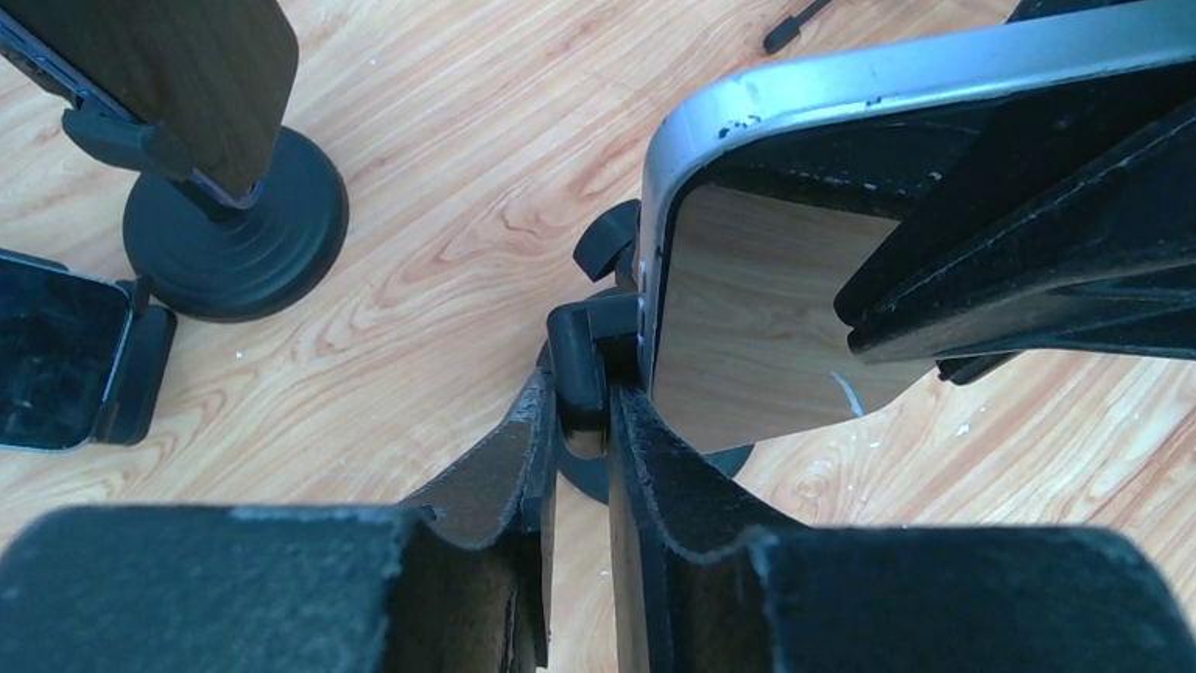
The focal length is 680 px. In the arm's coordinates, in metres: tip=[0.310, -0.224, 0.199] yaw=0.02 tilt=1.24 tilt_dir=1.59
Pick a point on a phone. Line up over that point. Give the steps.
Phone: at (27, 323)
Going straight down, the gripper lands at: (589, 384)
Offset right in the picture ~ -0.220 m
Offset up in the picture ~ 0.045 m
Picture right, in the arm's axes = (cos(yaw), sin(yaw)) = (cos(0.02), sin(0.02)) = (1.000, 0.020)
Picture up, in the arm's axes = (-sin(yaw), cos(yaw)) = (-0.020, 1.000)
Move = offset right * picture right + offset up * picture up = -0.220 * (1.000, 0.020) + 0.045 * (-0.020, 1.000) = (-0.221, 0.041) m
Goal = tip + move = (0.310, -0.224) + (-0.221, 0.041) = (0.089, -0.183) m
Distance to move = sqrt((-0.221)**2 + 0.041**2) = 0.225 m
Lined up to begin with (within 0.02 m)? 0.225 >= 0.02, so no
